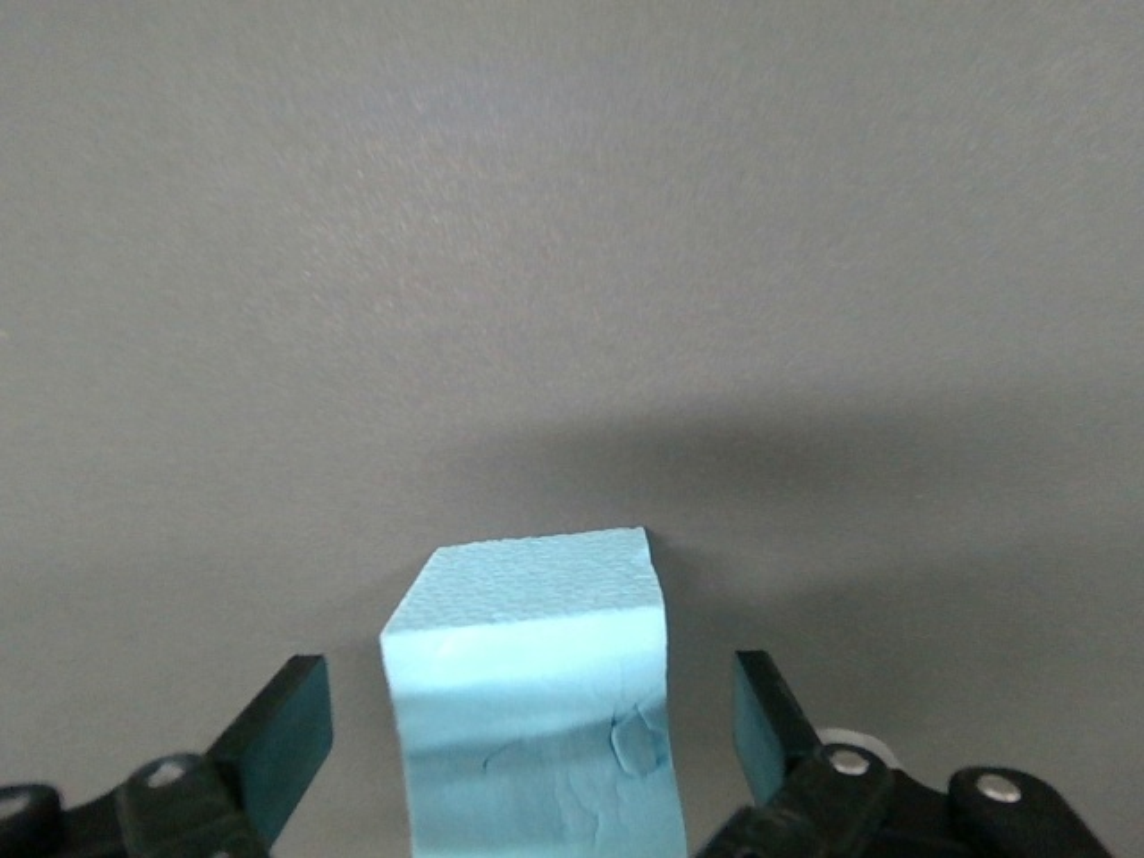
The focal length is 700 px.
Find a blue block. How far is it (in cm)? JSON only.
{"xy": [526, 644], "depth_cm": 13.1}
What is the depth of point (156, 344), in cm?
19.2
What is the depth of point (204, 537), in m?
0.20
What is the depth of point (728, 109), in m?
0.18
